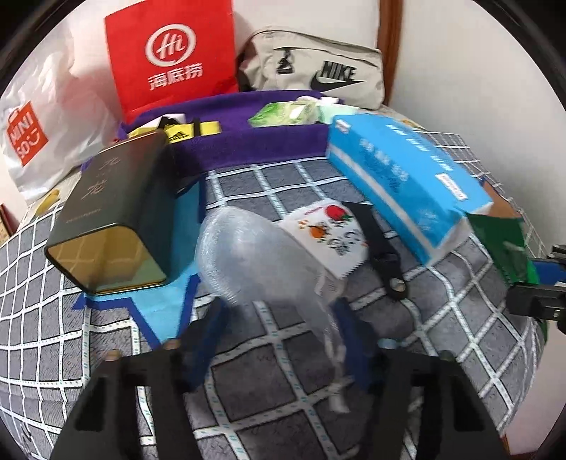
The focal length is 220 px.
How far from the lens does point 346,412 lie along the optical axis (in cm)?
8.4

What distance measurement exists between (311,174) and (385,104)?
63.5cm

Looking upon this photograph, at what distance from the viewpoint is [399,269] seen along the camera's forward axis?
0.136 meters

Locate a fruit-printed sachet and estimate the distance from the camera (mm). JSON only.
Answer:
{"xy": [329, 234], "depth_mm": 151}

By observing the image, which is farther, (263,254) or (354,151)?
(354,151)

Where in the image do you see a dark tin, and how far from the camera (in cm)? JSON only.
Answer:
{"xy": [113, 212], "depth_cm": 8.6}

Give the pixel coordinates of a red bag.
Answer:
(170, 53)

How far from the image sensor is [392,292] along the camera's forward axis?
0.408 ft

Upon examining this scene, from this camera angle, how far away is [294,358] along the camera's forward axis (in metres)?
0.103

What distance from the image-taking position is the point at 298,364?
0.101 meters

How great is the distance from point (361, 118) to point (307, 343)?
20.0cm

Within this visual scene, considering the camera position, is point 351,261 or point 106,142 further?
point 106,142

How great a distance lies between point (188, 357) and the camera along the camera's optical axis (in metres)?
0.067

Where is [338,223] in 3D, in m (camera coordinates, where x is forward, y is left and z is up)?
(0.158, -0.044, 0.016)

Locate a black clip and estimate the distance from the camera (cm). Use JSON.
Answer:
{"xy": [386, 255], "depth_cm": 14.4}

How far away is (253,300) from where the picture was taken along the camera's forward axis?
0.124 metres

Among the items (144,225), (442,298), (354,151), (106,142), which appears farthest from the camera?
(106,142)

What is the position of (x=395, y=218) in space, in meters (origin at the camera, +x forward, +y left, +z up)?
(0.158, -0.094, 0.022)

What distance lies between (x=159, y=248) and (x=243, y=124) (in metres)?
0.240

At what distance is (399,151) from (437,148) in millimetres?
61

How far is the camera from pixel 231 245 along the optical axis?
124 mm
